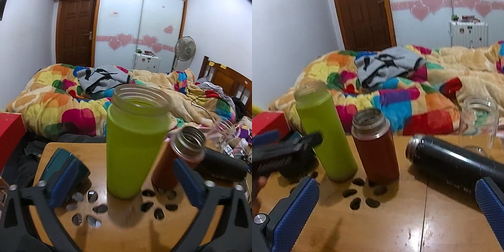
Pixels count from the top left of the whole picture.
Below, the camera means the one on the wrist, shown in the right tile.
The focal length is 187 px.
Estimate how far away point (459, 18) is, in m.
1.538
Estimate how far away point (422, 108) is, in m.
0.602
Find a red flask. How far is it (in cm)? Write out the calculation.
Position in the image: (374, 147)
Edge pixels: (358, 154), (394, 143)
Size in the image = √((394 - 358)² + (154 - 143)²) = 38 px
Real size ≈ 5.8 cm
Distance from the camera = focal length · real size / size in the image = 187 · 5.8 / 38 = 28.5 cm
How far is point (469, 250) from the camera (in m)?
0.201
